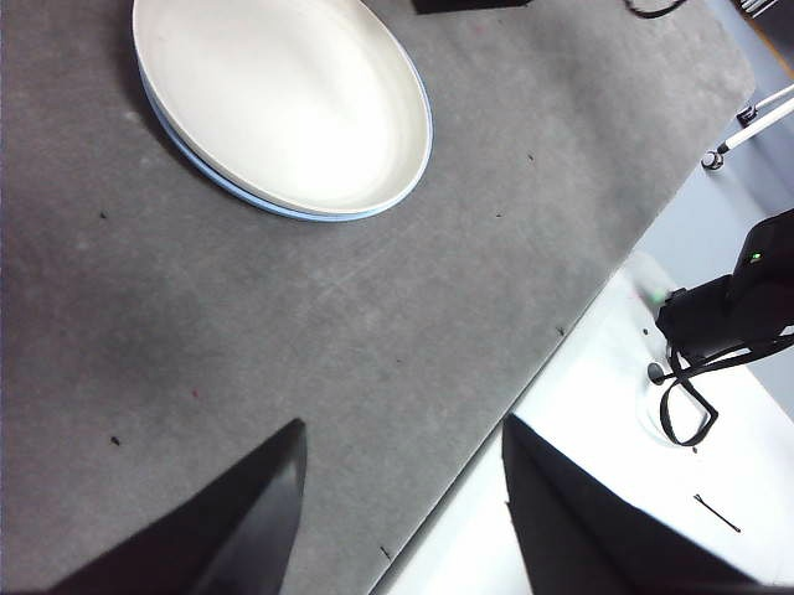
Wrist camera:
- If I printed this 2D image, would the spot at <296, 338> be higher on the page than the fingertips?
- Yes.
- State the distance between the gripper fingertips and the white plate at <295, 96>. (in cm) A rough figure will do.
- Around 33 centimeters, I'd say.
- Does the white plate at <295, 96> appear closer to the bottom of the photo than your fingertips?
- No.
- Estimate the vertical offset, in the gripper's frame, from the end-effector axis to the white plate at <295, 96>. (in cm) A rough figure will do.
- The gripper should go 7 centimeters up.
